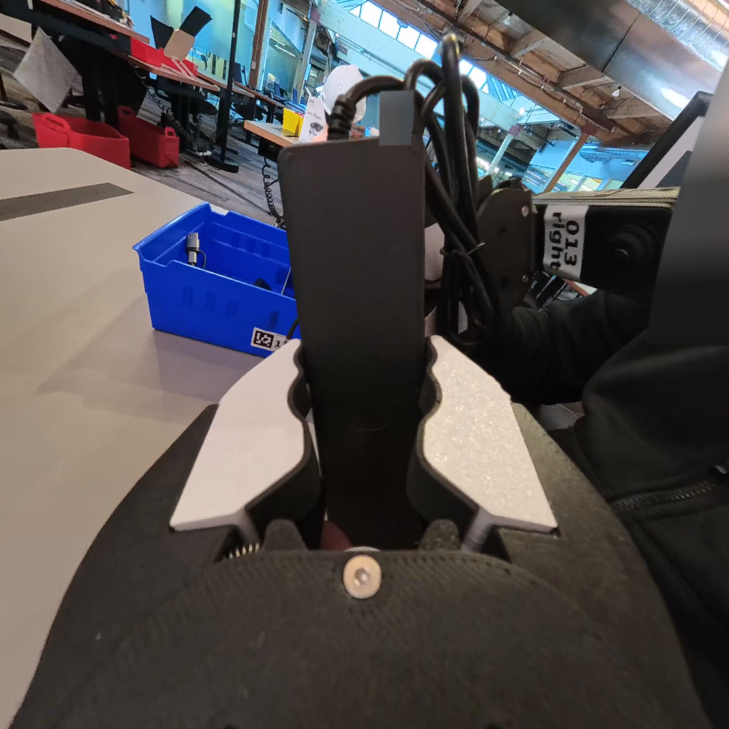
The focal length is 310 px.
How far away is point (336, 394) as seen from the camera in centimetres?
11.7

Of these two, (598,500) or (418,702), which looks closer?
(418,702)

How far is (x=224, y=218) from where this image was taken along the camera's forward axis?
46.9 cm

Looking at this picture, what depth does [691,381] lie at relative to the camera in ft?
0.784

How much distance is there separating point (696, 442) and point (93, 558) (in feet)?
1.090

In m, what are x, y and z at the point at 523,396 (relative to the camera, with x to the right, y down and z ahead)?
(0.232, 0.047, 0.446)

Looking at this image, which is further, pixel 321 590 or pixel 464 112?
pixel 464 112

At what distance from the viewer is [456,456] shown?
0.241 feet

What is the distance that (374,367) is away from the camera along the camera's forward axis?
112 mm

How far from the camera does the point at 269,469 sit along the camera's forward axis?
0.231ft

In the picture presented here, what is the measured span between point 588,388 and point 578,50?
478.0cm

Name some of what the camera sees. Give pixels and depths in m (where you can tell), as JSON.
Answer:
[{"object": "grey table", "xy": [79, 374], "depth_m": 0.288}, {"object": "black sleeve", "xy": [591, 335], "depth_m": 0.376}, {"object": "blue bin", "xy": [205, 311], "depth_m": 0.348}, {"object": "cable plug", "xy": [192, 248]}, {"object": "long black USB hub", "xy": [355, 256], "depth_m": 0.097}]

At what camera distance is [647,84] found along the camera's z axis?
10.680 ft

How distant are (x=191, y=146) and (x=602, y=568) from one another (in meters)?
4.619

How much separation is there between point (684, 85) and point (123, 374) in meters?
5.362

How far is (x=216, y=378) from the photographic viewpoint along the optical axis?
13.71 inches

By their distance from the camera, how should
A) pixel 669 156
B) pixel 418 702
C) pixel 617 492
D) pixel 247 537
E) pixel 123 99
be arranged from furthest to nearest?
1. pixel 123 99
2. pixel 669 156
3. pixel 617 492
4. pixel 247 537
5. pixel 418 702

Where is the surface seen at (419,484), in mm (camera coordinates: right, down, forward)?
(13, 28, 72)
